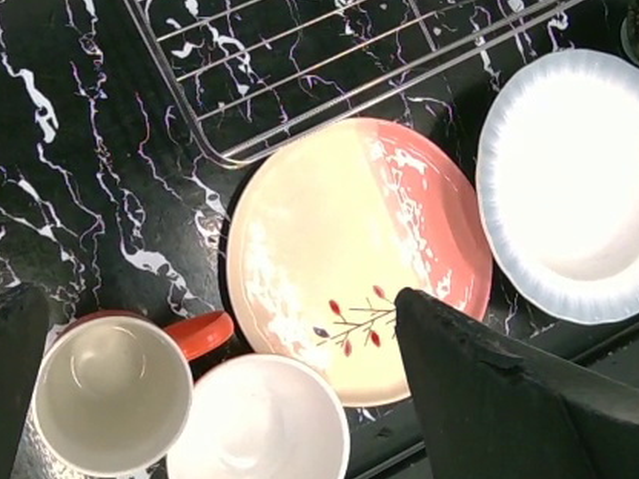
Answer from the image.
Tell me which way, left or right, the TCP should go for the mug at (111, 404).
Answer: Left, I think.
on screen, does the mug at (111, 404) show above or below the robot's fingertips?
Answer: The mug at (111, 404) appears below the robot's fingertips in the photo.
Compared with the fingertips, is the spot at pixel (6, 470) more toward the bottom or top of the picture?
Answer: The spot at pixel (6, 470) is nearer the bottom of the picture than the fingertips.
